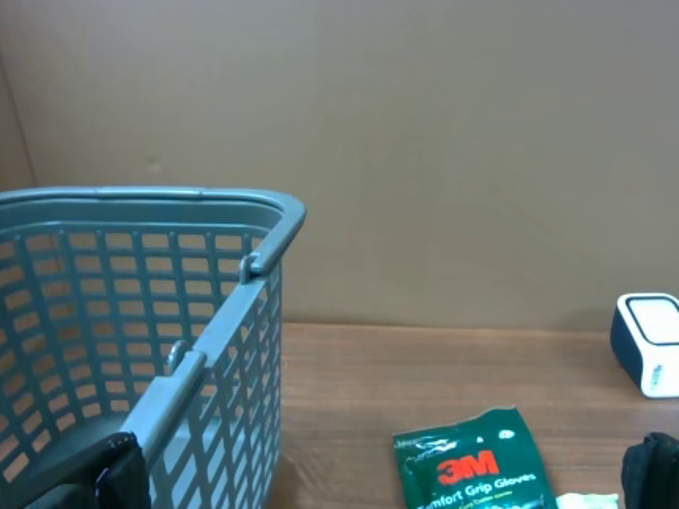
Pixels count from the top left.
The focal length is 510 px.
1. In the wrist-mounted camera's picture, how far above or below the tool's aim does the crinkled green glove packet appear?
down 303 mm
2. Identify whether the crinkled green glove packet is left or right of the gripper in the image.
right
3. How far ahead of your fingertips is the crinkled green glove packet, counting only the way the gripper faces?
243 mm
